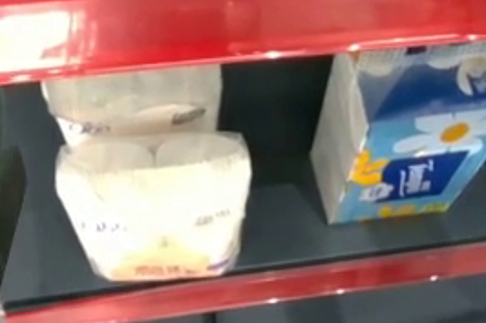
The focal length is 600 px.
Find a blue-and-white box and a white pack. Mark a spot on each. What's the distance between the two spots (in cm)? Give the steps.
Blue-and-white box: at (421, 112), depth: about 48.1 cm
White pack: at (152, 190), depth: about 49.5 cm
Offset in the image plane: about 22.7 cm
Depth offset = 49.5 - 48.1 = 1.4 cm
Distance = sqrt(offset in the image plane^2 + depth offset^2) = sqrt(22.7^2 + 1.4^2) = 22.7 cm
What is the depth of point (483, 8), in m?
0.264
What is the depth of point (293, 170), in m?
0.675
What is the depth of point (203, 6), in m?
0.254
